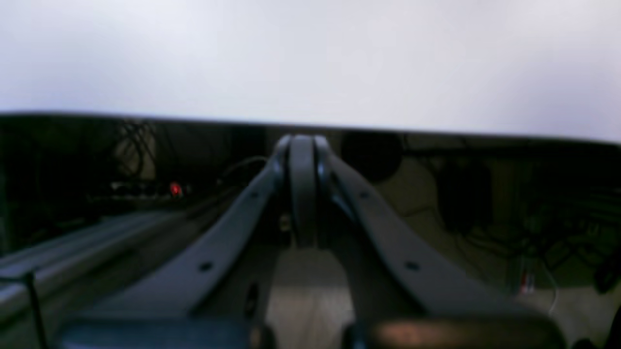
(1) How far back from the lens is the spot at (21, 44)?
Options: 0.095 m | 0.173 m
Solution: 0.173 m
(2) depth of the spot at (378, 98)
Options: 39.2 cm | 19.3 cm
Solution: 19.3 cm
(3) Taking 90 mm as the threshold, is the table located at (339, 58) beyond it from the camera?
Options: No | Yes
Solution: Yes
